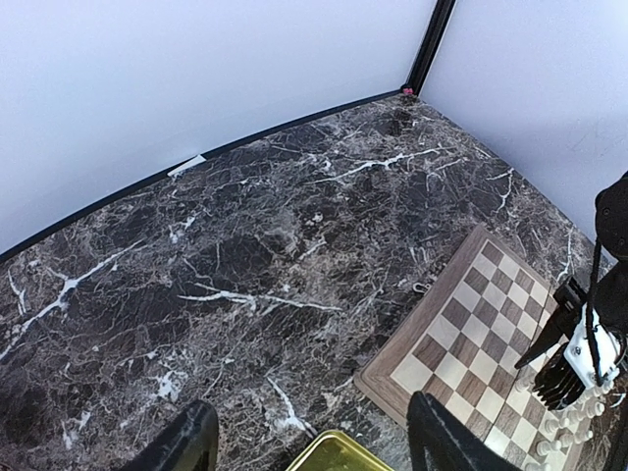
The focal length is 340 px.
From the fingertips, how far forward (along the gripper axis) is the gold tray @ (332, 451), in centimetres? 9.5
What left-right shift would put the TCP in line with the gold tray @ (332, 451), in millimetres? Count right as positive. +20
